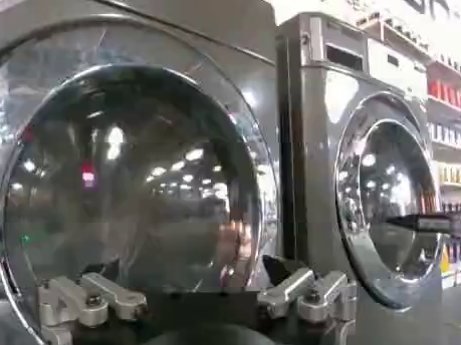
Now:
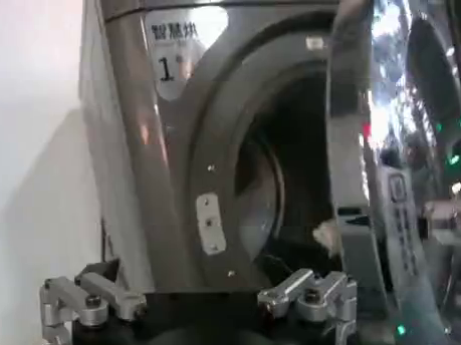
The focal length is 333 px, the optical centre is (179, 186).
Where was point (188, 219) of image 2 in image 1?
out of view
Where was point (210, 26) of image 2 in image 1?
out of view
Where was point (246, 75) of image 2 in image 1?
[40, 59]
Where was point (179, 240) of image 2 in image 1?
out of view
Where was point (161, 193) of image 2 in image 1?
out of view
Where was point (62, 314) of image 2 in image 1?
on the gripper
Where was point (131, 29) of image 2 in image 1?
out of view
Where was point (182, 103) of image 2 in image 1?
out of view
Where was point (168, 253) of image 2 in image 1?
out of view
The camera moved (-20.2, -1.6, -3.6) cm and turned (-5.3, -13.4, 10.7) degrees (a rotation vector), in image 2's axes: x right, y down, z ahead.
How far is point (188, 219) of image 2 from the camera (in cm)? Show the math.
In image 1: out of view, so can't triangulate
Estimated depth: about 43.9 cm
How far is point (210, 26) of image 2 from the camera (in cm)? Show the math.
In image 1: out of view, so can't triangulate
Estimated depth: about 45.1 cm
